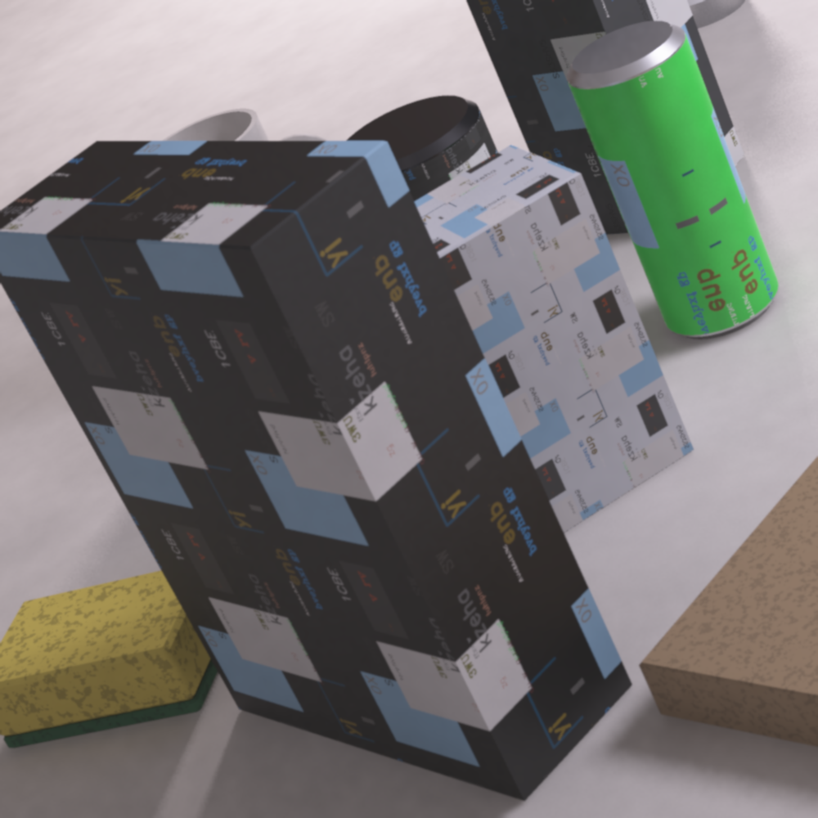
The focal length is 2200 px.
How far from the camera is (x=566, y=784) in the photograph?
74.8cm

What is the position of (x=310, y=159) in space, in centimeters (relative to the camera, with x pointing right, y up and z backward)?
(-3.1, 7.9, -69.3)

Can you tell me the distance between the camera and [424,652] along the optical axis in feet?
2.398

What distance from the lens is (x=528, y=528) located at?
0.737 meters

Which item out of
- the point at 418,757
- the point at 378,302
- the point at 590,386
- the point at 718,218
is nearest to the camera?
the point at 378,302

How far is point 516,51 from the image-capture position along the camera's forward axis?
3.482 ft

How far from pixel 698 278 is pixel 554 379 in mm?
121

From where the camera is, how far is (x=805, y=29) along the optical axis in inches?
48.22

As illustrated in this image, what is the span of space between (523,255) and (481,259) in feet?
0.058

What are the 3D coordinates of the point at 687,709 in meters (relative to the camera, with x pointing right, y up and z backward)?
(0.094, -0.102, -0.746)

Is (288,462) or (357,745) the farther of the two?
(357,745)

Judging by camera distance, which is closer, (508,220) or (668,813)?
(668,813)

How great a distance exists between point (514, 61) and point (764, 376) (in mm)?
232

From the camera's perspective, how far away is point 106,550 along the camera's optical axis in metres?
1.032

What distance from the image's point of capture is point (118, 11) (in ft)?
6.117

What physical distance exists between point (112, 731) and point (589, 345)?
0.249m

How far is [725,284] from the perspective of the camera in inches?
37.45
